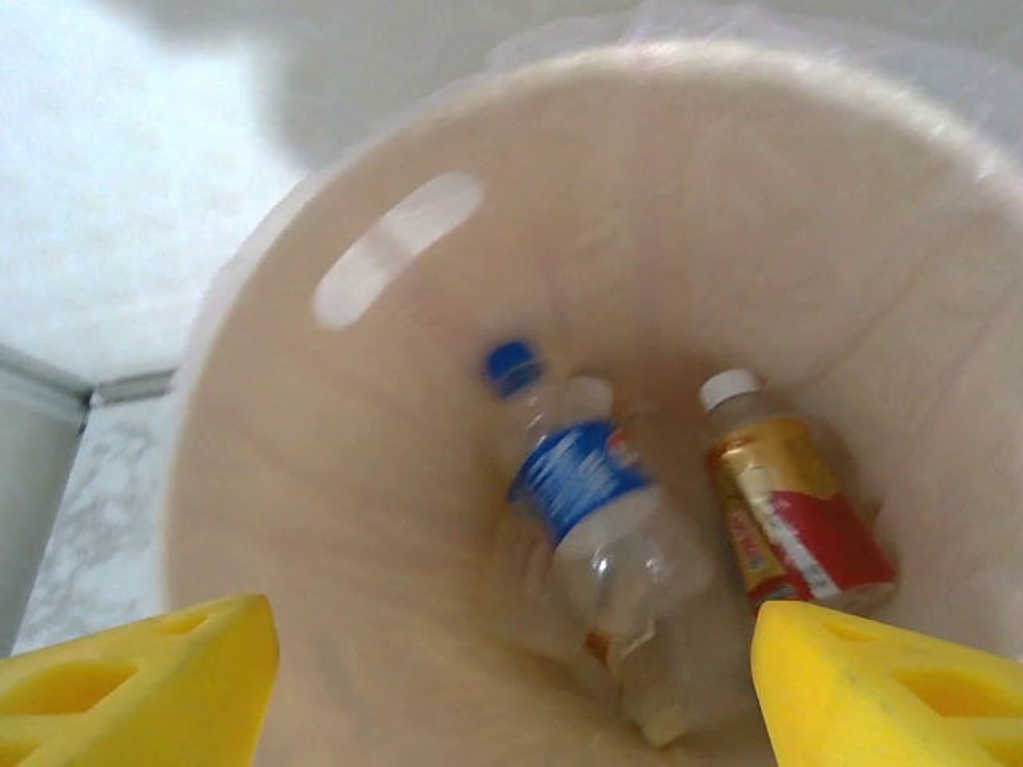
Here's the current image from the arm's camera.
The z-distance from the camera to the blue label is 31.2 centimetres.
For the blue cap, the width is 2.9 centimetres.
